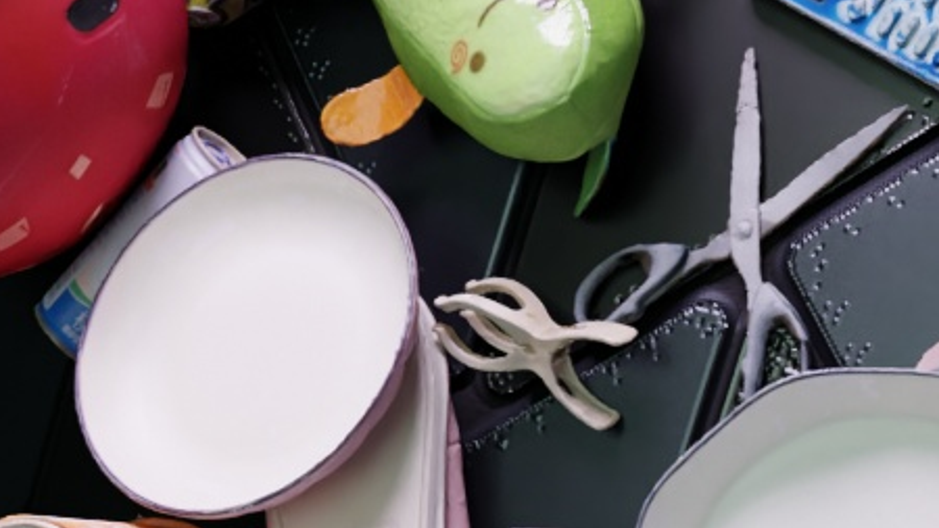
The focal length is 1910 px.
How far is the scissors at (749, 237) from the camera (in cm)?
86.8
